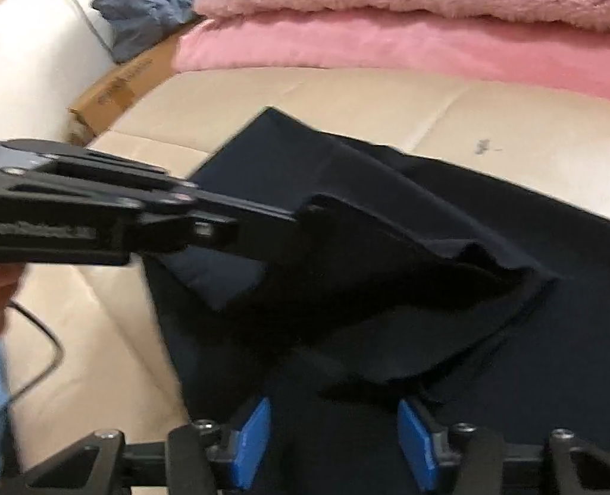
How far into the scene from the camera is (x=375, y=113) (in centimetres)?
35.0

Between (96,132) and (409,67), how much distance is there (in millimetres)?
1204

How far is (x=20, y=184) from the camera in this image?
0.116 metres

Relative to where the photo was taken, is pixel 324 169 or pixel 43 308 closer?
pixel 324 169

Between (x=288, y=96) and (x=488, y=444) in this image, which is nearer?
(x=488, y=444)

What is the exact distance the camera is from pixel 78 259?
0.126 metres

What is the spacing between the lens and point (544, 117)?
26.5 centimetres

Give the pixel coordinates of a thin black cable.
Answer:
(60, 355)

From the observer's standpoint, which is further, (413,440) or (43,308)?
(43,308)

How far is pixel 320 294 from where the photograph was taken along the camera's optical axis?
0.619ft

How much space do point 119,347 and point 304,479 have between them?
18.1cm

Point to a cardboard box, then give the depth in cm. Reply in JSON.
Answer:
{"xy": [121, 84], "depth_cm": 129.9}

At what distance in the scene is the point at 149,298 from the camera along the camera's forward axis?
295 millimetres

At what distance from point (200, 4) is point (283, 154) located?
54.0cm

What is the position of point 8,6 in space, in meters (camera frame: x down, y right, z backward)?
(-0.865, -1.024, -1.118)

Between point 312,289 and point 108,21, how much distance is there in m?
1.504

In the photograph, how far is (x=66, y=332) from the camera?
338 millimetres

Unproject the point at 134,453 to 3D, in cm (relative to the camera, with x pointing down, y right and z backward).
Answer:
(4.3, -3.8, -8.5)

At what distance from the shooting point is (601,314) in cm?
15.7
